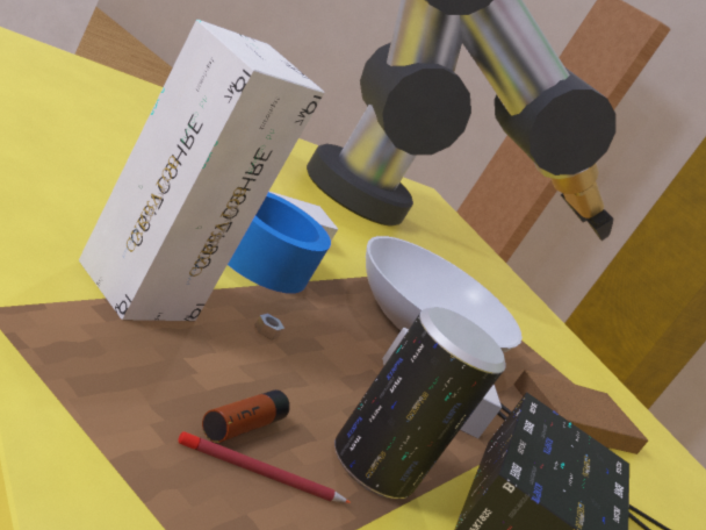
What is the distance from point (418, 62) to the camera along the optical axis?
106.1 centimetres

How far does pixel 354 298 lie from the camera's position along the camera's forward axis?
2.898ft

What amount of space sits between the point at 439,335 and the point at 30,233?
0.313 meters

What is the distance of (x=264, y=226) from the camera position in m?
0.780

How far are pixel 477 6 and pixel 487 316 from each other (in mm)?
352

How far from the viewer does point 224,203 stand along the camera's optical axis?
2.024ft

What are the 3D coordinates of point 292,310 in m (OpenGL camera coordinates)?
(-0.053, -0.040, -0.784)

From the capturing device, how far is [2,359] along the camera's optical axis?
0.521 m

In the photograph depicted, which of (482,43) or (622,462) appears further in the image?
(482,43)

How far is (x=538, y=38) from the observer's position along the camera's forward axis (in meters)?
1.064

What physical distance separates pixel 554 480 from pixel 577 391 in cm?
31.0

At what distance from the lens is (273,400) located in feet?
1.976

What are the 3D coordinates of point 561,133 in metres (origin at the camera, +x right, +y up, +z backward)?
(0.246, 0.156, -1.078)

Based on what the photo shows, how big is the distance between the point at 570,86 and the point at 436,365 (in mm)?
594

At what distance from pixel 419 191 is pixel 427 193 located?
0.020 meters

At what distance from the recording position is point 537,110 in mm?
1064

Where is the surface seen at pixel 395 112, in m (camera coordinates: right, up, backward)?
(0.050, 0.179, -1.063)

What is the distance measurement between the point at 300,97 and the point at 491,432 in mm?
357

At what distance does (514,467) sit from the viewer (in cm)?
62.2
